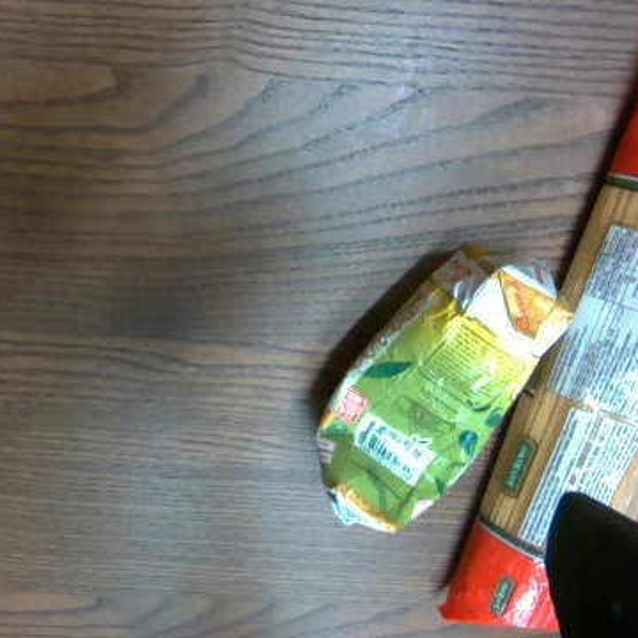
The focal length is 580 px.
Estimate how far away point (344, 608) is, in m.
0.343
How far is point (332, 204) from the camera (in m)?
0.264
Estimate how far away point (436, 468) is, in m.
0.258
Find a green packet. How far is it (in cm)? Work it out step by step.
Pixel: (436, 378)
Opposite edges: (334, 509), (531, 263)
Size in the image = sqrt((531 - 334)**2 + (509 - 263)**2) = 315 px
True size ~ 13.9 cm
Depth = focal length * true size / size in the image = 580 * 13.9 / 315 = 25.6 cm
